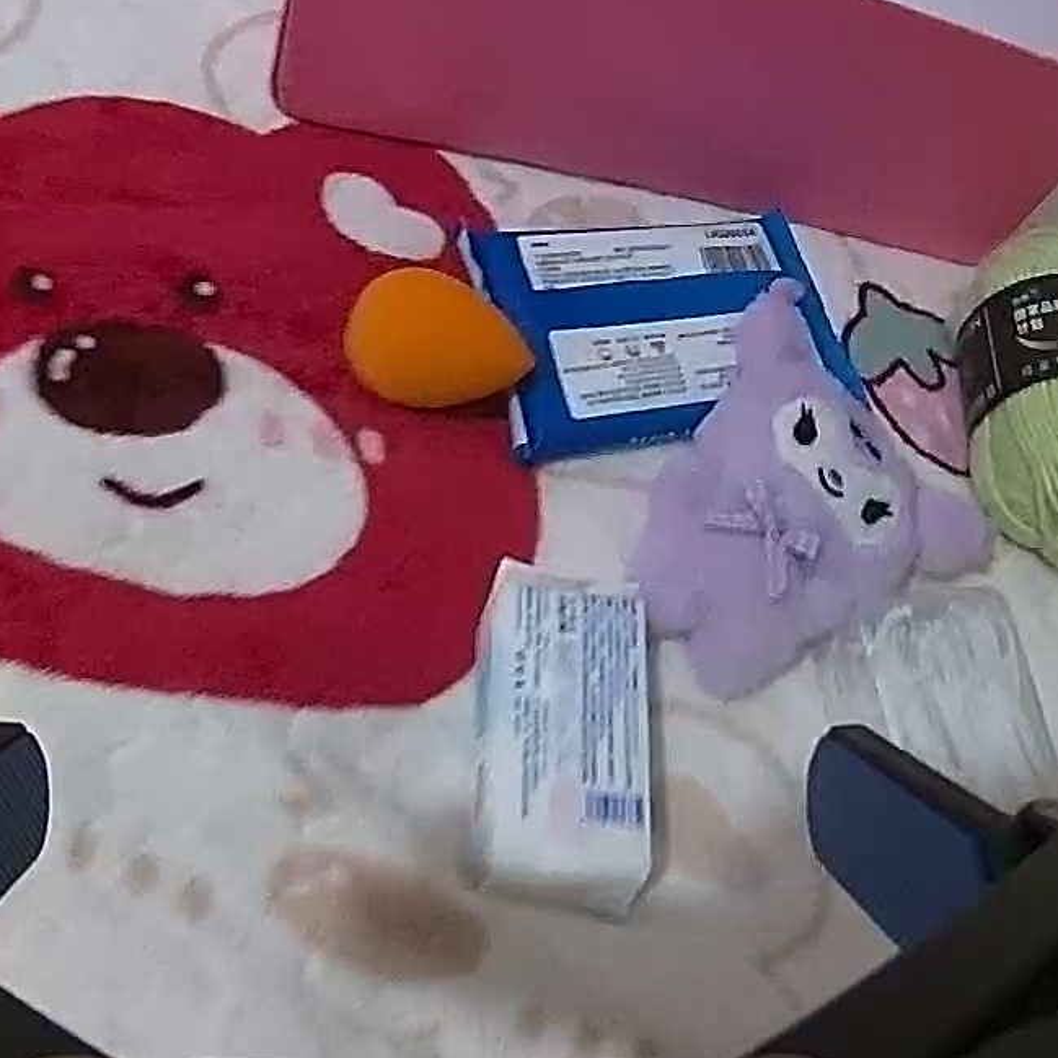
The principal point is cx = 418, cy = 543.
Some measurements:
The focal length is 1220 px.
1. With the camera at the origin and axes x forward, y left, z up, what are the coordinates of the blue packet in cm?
(39.0, -7.6, 3.9)
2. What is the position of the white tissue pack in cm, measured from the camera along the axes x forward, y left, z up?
(31.5, -4.1, -7.8)
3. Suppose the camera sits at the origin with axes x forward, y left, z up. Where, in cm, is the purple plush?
(34.5, -11.2, -1.7)
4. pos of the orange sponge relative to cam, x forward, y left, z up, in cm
(35.6, -0.4, 3.5)
